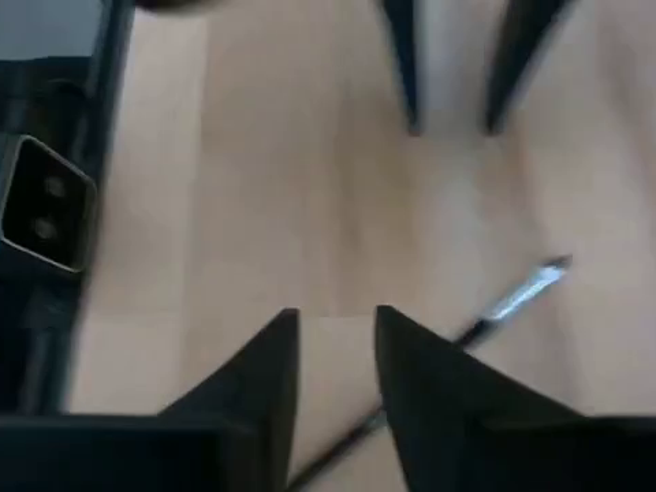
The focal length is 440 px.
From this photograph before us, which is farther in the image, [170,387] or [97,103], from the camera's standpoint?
[97,103]

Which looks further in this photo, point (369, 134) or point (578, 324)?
point (369, 134)

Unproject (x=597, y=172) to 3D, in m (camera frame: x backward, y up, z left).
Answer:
(-0.183, 0.029, -0.106)

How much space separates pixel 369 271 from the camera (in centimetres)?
17.5

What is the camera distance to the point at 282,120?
20.2cm

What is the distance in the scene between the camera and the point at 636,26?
0.677 ft

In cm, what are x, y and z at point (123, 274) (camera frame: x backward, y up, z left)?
(-18.1, -1.2, 8.6)

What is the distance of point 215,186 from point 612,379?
16.5 cm

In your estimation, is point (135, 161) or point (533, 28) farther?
point (135, 161)

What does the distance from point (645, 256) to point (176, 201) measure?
7.25 inches

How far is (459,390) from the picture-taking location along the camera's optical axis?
0.068m

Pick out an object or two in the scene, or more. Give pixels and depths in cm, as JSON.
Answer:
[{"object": "stick", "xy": [513, 297], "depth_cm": 16.8}]

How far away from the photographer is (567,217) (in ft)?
0.582

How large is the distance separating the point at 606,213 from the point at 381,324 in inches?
4.94

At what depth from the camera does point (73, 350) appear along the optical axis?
0.560 feet

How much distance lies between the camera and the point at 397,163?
190mm

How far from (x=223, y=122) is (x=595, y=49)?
16.8 cm

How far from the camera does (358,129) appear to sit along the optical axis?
0.197m
